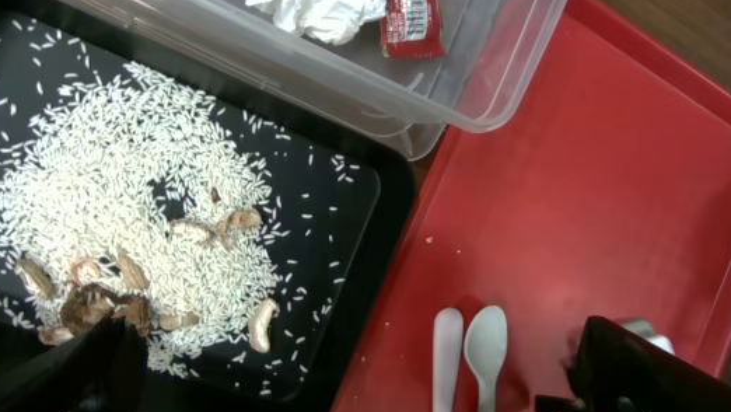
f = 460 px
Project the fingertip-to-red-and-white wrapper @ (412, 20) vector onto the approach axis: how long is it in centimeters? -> 22.4
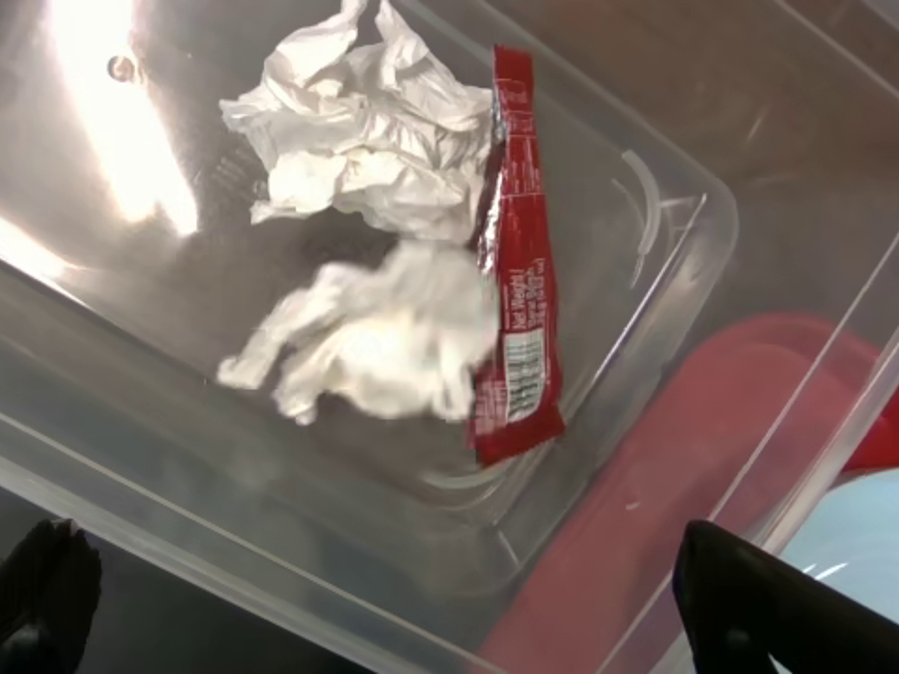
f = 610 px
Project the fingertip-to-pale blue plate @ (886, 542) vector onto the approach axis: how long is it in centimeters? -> 12.5
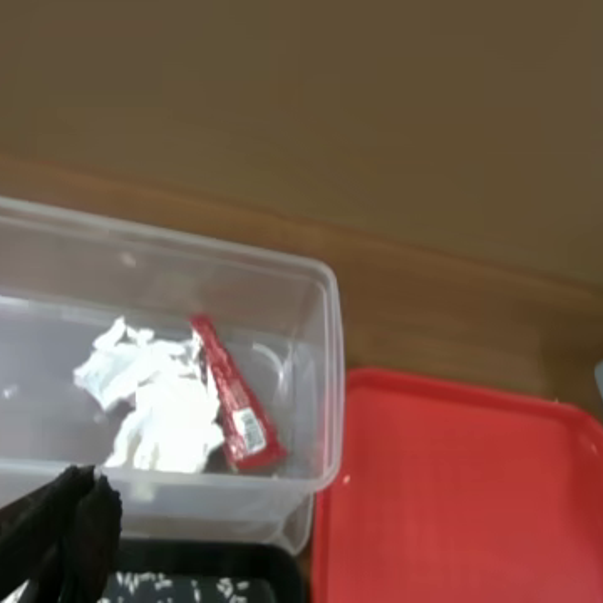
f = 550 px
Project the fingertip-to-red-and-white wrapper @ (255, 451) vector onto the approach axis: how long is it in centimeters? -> 23.8
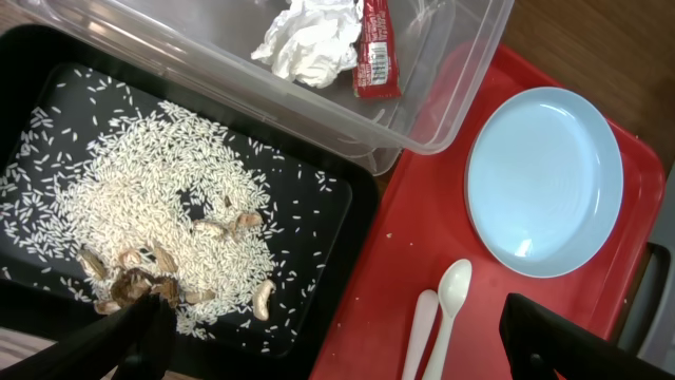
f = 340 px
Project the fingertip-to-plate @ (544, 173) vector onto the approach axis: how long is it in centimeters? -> 25.5
